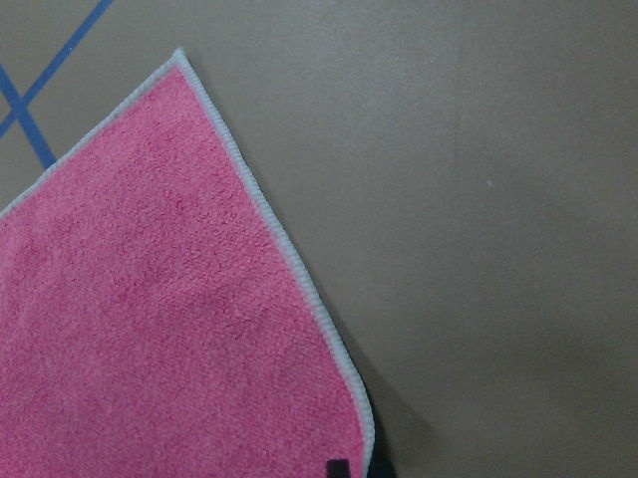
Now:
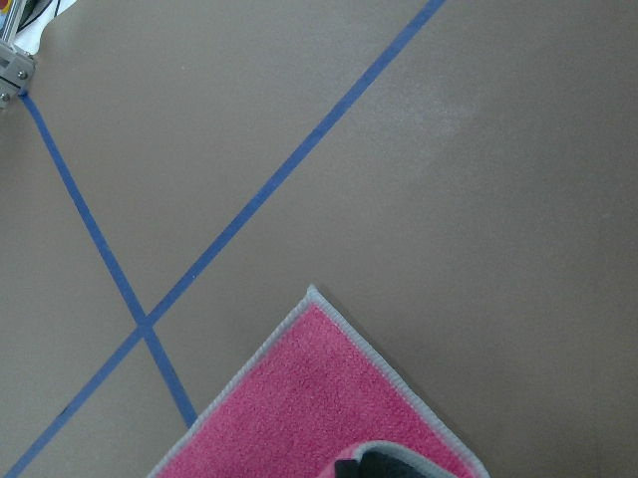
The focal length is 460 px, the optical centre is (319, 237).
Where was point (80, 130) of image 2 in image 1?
out of view
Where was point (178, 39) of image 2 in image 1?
out of view
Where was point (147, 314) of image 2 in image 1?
[21, 95]
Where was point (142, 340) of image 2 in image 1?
[16, 123]
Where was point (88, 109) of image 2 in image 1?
out of view
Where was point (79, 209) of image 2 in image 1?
out of view
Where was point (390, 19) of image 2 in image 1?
out of view
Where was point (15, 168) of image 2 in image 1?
out of view
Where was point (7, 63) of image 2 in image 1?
out of view
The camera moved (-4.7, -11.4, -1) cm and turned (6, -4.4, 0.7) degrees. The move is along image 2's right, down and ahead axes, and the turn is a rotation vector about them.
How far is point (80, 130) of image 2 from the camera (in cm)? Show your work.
Same point in image 1: out of view, so can't triangulate
Depth by eye ≈ 44.9 cm
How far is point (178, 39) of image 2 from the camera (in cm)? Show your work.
Same point in image 1: out of view, so can't triangulate
Depth by eye ≈ 41.5 cm
